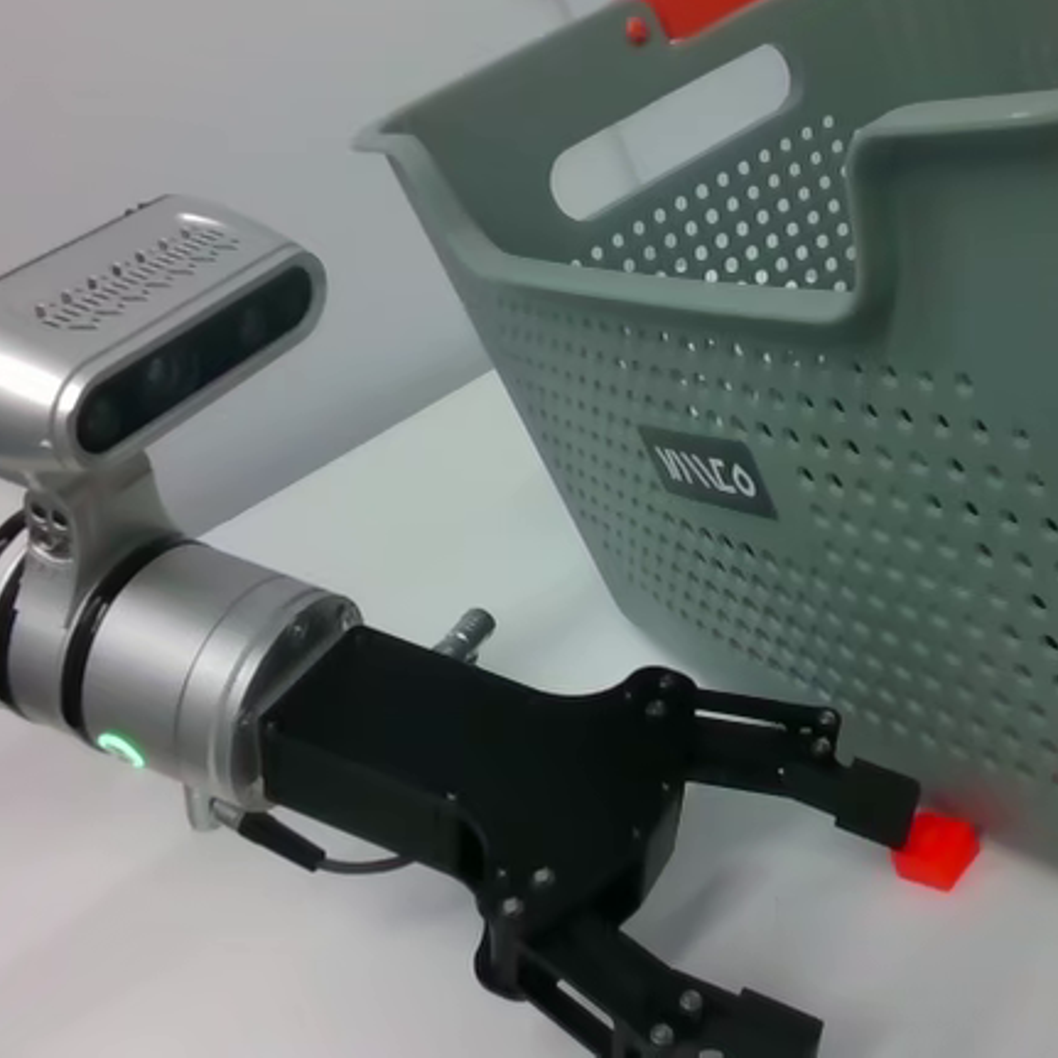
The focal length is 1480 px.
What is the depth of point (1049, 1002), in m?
0.33
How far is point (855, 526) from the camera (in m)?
0.33
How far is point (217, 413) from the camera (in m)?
0.84
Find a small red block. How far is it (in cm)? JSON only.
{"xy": [941, 848], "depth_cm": 37.6}
